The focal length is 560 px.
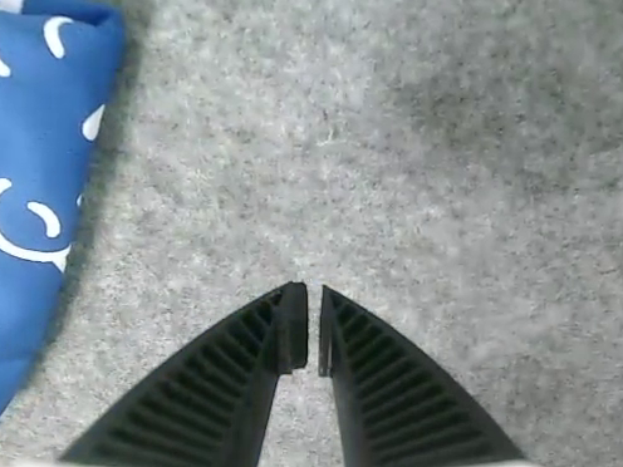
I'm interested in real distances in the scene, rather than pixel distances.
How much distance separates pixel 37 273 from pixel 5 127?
4.4 cm

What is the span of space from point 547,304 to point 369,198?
0.065 m

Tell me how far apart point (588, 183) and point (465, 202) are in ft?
0.109

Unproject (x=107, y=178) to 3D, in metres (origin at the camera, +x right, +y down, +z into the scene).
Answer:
(-0.057, -0.015, 0.163)

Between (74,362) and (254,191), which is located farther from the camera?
(74,362)

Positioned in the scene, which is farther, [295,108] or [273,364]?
[295,108]

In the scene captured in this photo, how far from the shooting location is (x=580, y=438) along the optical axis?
0.197 metres

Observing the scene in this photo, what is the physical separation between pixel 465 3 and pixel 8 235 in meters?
0.129

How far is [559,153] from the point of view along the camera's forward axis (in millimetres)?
147

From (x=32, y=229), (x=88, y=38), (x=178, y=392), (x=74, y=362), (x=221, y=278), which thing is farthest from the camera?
(x=74, y=362)

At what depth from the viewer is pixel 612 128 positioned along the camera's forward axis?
0.469 ft

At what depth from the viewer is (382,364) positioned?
4.09 inches

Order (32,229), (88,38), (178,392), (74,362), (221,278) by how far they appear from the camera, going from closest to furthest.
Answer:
(178,392) < (88,38) < (32,229) < (221,278) < (74,362)

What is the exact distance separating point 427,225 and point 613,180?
0.051m

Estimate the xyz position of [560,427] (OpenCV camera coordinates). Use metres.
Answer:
(0.086, 0.067, 0.195)

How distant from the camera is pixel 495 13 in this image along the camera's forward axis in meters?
0.133

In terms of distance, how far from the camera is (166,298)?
181 millimetres

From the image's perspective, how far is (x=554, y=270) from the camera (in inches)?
6.46

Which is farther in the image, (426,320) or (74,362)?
(74,362)

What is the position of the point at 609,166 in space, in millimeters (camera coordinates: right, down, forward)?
(80, -18, 148)

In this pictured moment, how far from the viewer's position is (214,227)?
0.548ft

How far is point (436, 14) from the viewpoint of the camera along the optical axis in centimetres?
13.4
